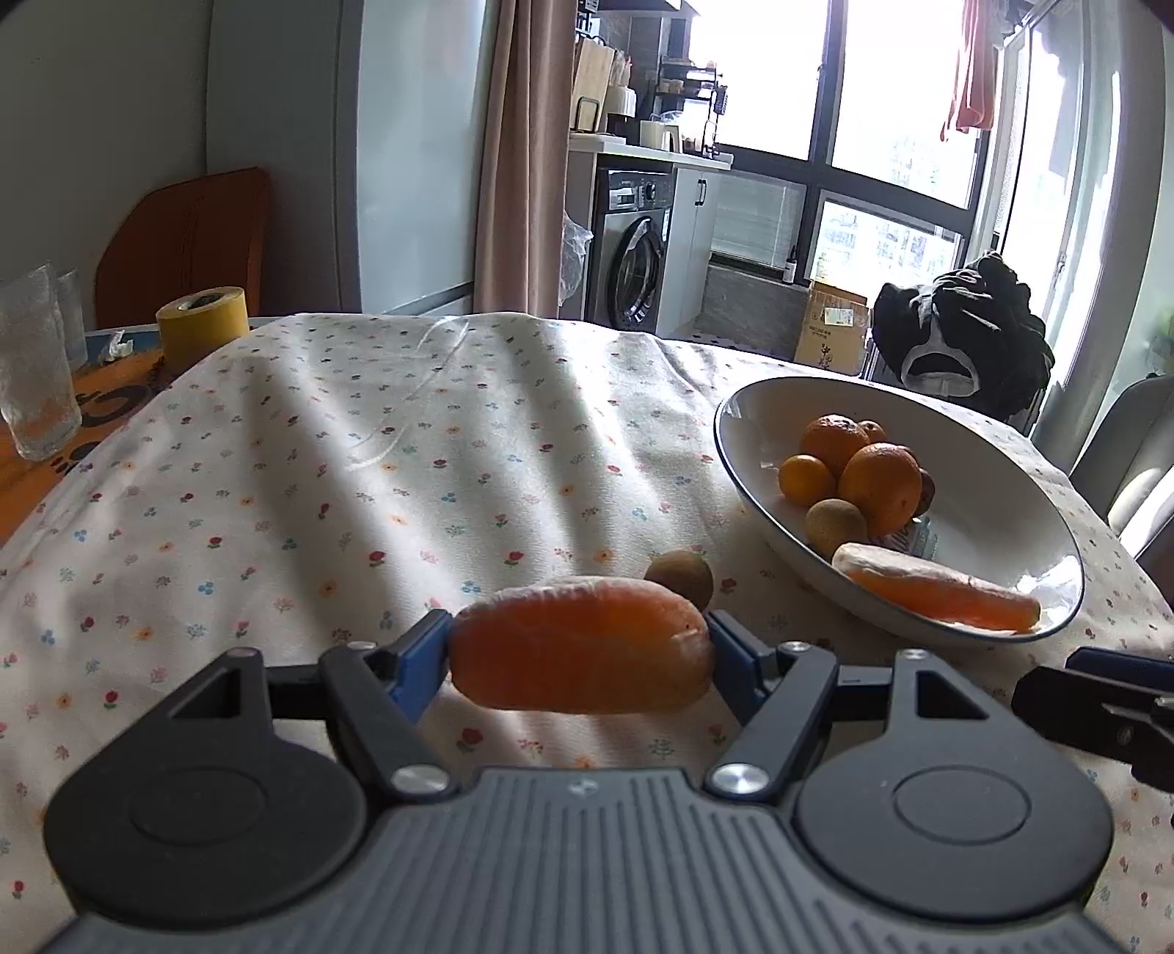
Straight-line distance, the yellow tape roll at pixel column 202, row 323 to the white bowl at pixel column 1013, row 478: 55.5 centimetres.
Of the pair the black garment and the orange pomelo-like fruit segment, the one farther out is the black garment.
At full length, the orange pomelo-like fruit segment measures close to 6.5 centimetres.
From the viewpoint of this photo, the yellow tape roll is 32.9 centimetres away.
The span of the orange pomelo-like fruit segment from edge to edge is 3.5 centimetres.
